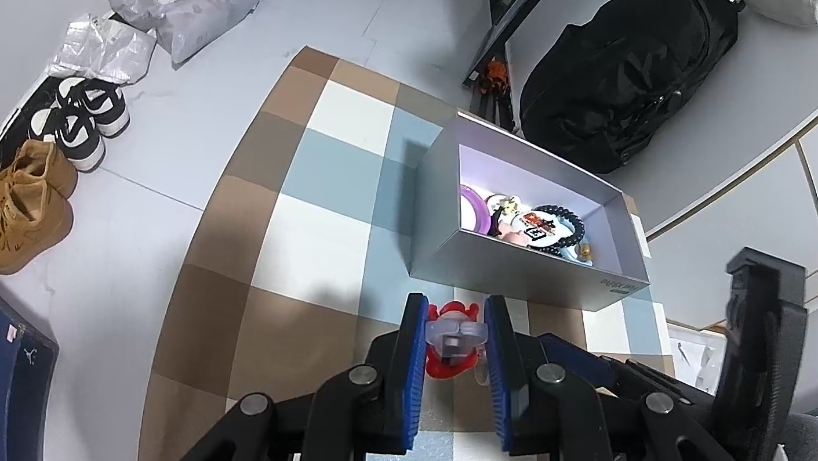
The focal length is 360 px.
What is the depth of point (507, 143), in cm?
25.8
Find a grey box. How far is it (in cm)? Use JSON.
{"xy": [472, 152], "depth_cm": 26.5}
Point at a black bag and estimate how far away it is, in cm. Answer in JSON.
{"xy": [594, 102], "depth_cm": 52.0}
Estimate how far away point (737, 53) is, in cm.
40.0
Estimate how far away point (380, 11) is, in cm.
118.5
